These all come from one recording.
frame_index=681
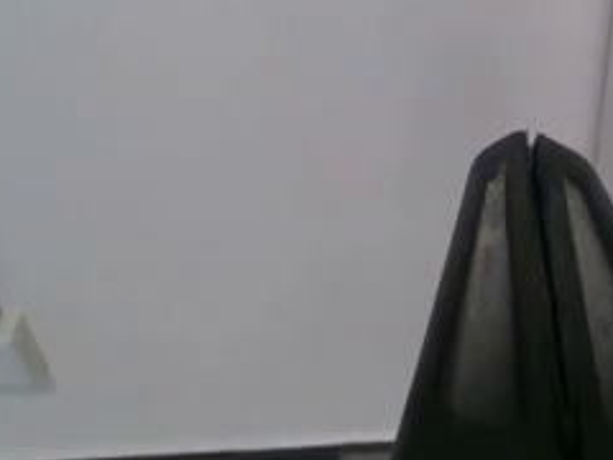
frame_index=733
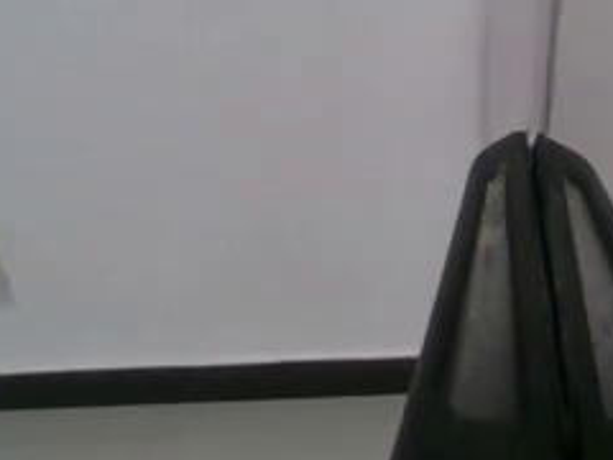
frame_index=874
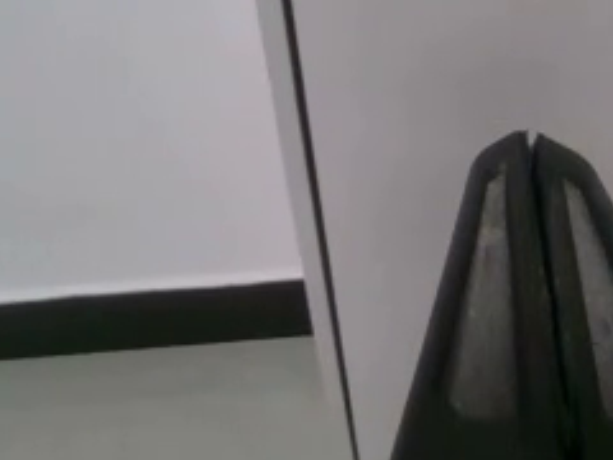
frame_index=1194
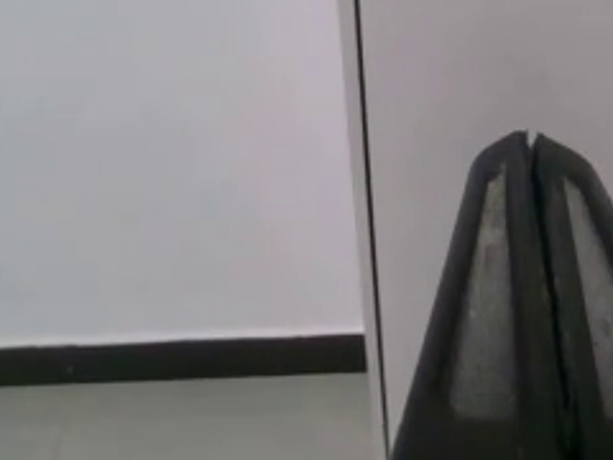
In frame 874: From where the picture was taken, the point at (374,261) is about 0.43 meters away.
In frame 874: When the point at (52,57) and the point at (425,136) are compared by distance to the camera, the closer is the point at (425,136).
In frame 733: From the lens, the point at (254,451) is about 1.21 meters away.
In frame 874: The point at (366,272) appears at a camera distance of 0.43 meters.
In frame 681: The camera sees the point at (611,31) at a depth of 0.65 meters.
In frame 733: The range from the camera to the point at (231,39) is 0.88 meters.
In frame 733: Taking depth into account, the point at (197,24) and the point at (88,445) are 0.67 meters apart.
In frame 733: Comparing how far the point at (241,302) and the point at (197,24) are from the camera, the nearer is the point at (197,24).
